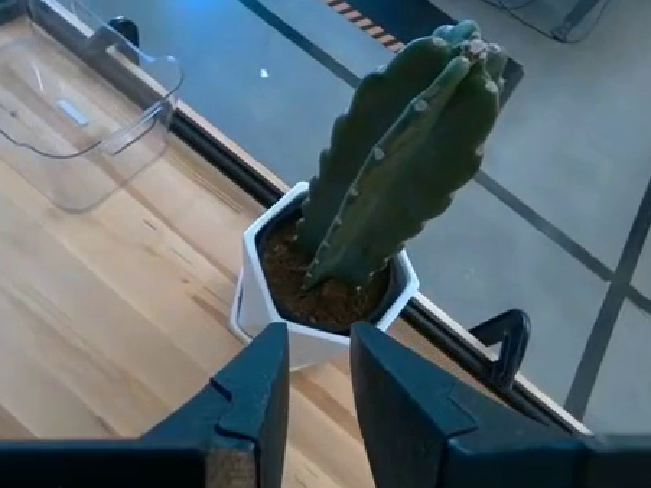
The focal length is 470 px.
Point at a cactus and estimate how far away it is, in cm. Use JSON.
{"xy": [402, 159], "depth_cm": 21.7}
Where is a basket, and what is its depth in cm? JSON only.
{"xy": [26, 94], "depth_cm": 52.6}
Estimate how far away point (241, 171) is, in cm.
54.1
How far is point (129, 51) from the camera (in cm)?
55.6
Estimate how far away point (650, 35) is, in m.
2.76
